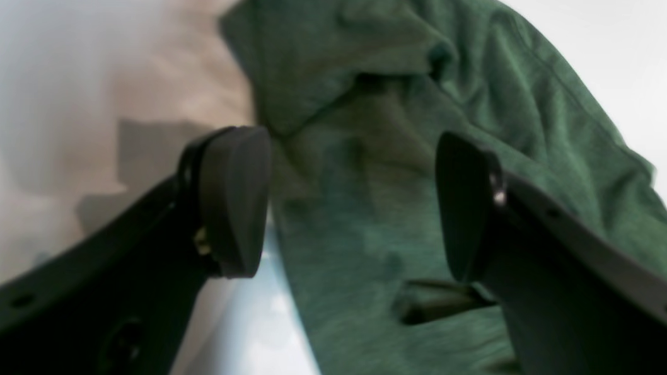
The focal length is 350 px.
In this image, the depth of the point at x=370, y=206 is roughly 16.1 centimeters.
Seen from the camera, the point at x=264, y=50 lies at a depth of 17.2 centimeters.
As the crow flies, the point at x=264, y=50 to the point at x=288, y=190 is 7.0 centimeters.
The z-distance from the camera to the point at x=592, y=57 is 17.8 centimeters.
